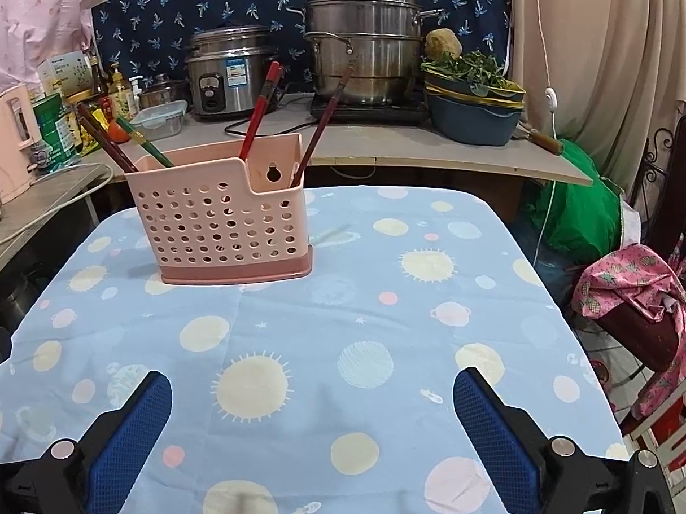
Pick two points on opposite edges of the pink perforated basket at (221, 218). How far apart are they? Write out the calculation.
True size ≈ 15.8 cm
Edge pixels: (212, 143), (226, 284)
Size in pixels = √((226 - 212)² + (284 - 143)²) = 142 px
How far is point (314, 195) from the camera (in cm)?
54.4
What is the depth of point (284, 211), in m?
0.342
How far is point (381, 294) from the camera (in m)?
0.355
